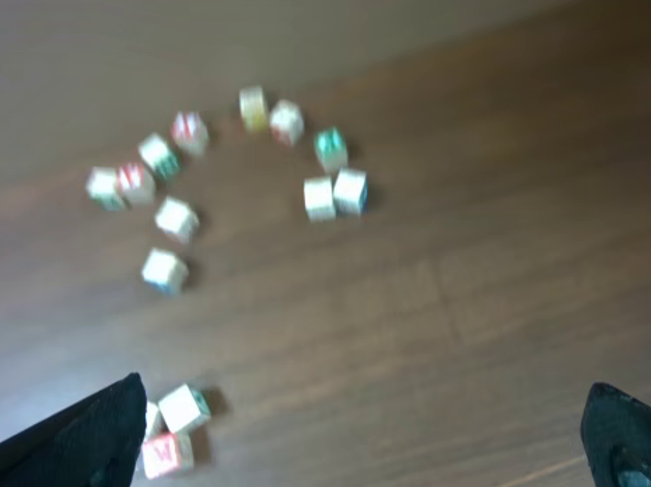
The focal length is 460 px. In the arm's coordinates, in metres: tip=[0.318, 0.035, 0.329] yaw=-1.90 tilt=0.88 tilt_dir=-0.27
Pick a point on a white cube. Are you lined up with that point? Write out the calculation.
White cube: at (182, 405)
Where the gripper would land if it went straight down: (392, 446)
Error right in the image: about -0.187 m
Error up in the image: about 0.031 m
Image right, in the arm's axes = (cos(yaw), sin(yaw)) = (cos(-1.90), sin(-1.90)) = (-0.323, -0.946)
Image up, in the arm's axes = (-sin(yaw), cos(yaw)) = (0.946, -0.323)
Move = error right * image right + error up * image up = -0.187 * (-0.323, -0.946) + 0.031 * (0.946, -0.323) = (0.090, 0.167) m
New position = tip + move = (0.318, 0.035) + (0.090, 0.167) = (0.408, 0.202) m
Distance to move = sqrt(0.090^2 + 0.167^2) = 0.190 m
Lined up (within 0.02 m)? 0.190 >= 0.02, so no
